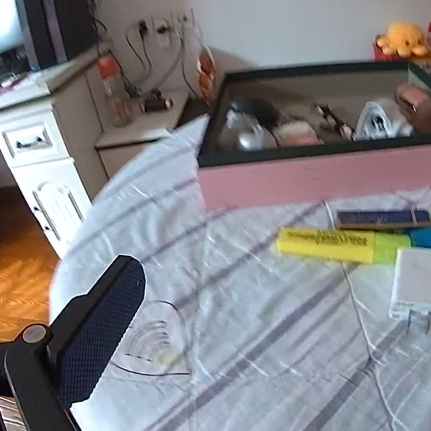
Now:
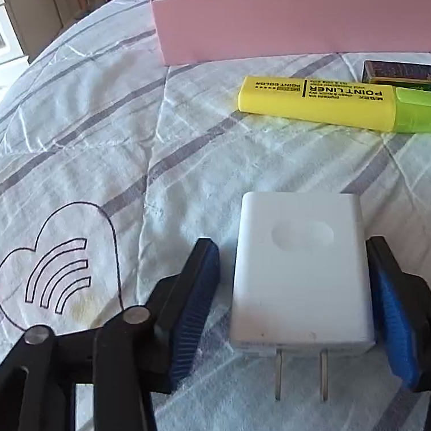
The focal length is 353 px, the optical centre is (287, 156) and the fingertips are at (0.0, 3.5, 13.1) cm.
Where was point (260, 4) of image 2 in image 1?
[269, 174]
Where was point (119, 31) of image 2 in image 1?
[169, 177]
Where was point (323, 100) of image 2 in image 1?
[327, 244]
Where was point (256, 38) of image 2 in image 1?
[267, 194]
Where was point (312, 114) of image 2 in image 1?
[311, 251]
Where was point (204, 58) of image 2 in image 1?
[231, 205]
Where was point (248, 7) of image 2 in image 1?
[262, 176]
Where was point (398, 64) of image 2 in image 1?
[359, 212]
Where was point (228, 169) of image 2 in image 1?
[247, 284]
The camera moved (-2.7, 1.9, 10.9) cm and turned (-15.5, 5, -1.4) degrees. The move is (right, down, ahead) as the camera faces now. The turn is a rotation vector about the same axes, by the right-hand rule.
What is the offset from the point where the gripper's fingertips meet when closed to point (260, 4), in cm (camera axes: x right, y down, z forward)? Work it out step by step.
Same point in image 1: (269, 174)
Lens distortion: too large to triangulate
Depth ≈ 19.0 cm
Right of the camera ≈ -1.5 cm
Down from the camera ≈ -8.8 cm
Offset = (right, down, depth) - fingertips = (-1.5, -8.8, 19.0) - (0.0, 3.5, 13.1) = (-1.5, -12.3, 5.9) cm
Would the fingertips close on that exact spot? no
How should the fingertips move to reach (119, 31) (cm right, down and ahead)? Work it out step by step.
Same point in image 1: (169, 177)
Lens distortion: too large to triangulate
Depth ≈ 24.3 cm
Right of the camera ≈ -13.3 cm
Down from the camera ≈ -9.8 cm
Offset = (right, down, depth) - fingertips = (-13.3, -9.8, 24.3) - (0.0, 3.5, 13.1) = (-13.3, -13.3, 11.2) cm
Would the fingertips close on that exact spot? no
